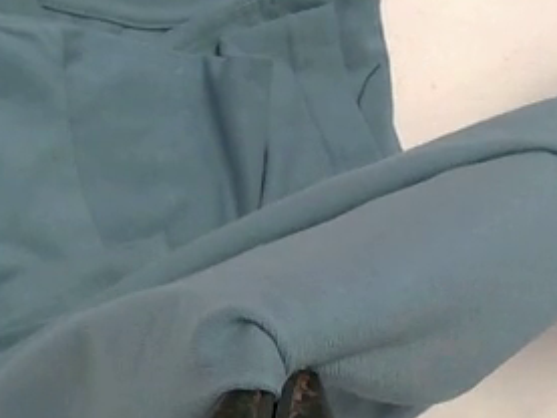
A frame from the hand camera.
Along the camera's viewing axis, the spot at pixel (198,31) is 367 millimeters out.
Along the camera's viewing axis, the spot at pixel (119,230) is 324 millimeters out.
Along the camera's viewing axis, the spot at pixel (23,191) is 309 millimeters out.
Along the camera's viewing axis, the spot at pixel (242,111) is 368 millimeters out.
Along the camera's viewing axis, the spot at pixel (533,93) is 479 millimeters out.
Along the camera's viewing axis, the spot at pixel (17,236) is 302 millimeters out.
